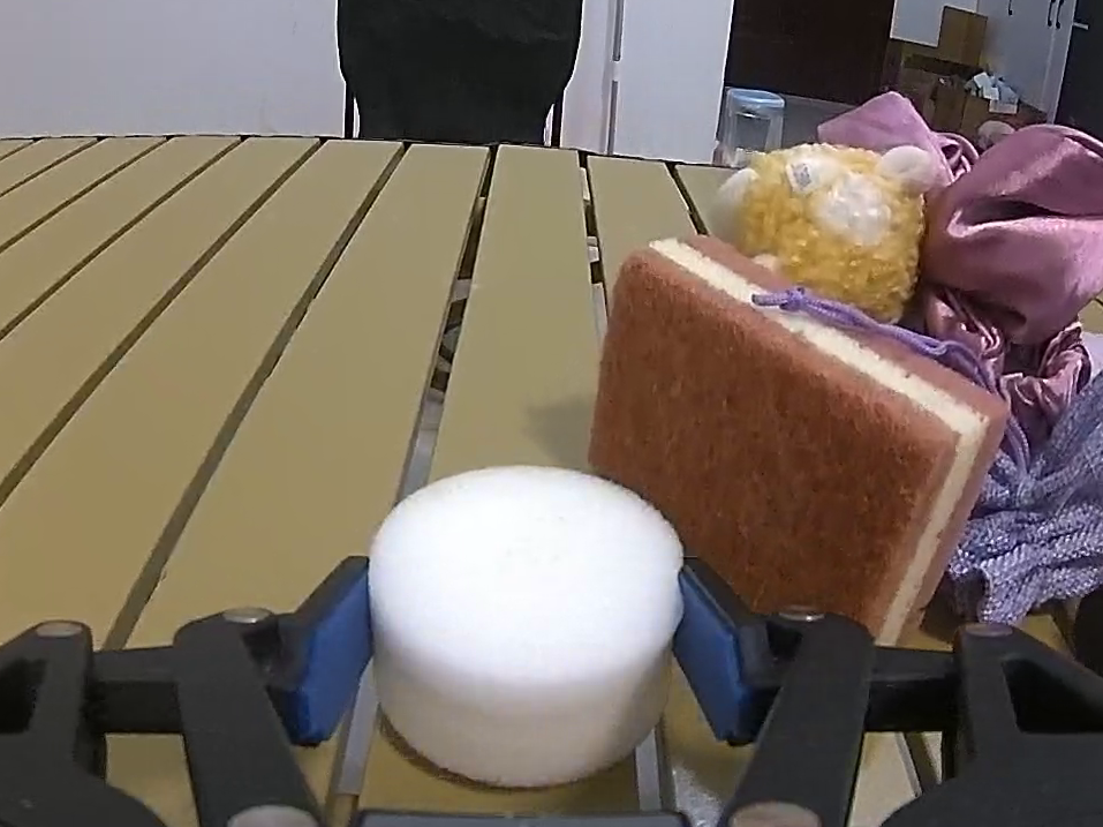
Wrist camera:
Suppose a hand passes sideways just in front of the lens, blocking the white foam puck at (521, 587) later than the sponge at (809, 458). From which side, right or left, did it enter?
right
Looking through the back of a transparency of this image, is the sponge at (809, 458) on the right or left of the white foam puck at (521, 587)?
left
